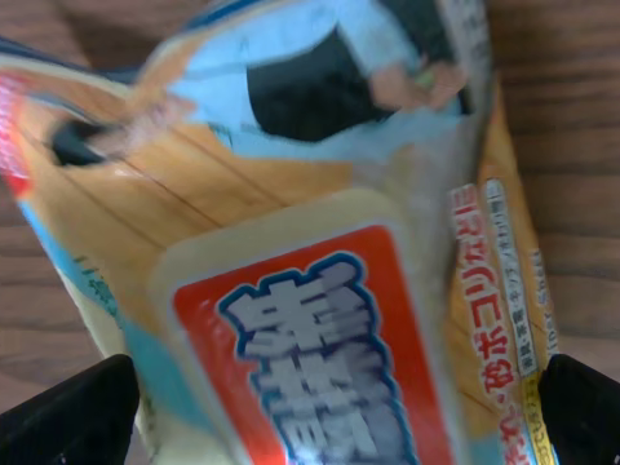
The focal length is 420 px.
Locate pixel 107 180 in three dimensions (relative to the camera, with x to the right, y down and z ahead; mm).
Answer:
(-40, -10, 85)

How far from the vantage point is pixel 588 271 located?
0.377ft

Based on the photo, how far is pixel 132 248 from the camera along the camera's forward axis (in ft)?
0.28

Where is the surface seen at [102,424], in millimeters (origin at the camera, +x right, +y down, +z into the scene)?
(-42, 39, 88)

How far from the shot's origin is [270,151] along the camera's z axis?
79mm

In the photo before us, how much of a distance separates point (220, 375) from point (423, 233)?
5.0cm

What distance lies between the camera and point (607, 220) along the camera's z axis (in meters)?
0.11

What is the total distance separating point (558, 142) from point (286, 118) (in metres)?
0.08

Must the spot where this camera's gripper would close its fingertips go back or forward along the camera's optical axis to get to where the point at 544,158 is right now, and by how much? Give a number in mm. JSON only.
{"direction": "forward", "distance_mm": 20}

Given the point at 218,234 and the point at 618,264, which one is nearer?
the point at 218,234

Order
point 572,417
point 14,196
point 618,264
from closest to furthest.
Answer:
1. point 572,417
2. point 618,264
3. point 14,196

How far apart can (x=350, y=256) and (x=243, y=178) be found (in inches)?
0.98

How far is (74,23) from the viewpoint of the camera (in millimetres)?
132

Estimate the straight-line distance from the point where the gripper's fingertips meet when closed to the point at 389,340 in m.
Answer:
0.02

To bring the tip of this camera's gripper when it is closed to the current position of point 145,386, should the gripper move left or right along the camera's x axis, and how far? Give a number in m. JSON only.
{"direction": "left", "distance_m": 0.041}

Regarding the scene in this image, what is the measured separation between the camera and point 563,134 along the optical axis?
114 mm

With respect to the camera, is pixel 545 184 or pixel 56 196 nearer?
pixel 56 196

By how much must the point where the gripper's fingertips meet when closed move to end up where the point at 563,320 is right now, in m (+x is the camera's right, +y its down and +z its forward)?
(0.069, -0.008, 0.021)

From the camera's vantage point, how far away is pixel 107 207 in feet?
0.28

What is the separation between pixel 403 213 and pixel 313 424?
0.151 feet

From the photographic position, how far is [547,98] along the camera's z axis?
11.4 centimetres

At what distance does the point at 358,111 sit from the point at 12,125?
74 mm

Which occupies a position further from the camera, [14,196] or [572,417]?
[14,196]

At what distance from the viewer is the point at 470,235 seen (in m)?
0.08

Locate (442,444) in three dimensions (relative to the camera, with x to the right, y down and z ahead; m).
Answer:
(0.026, 0.041, 0.080)

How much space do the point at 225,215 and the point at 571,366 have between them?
0.248ft

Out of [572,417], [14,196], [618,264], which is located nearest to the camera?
[572,417]
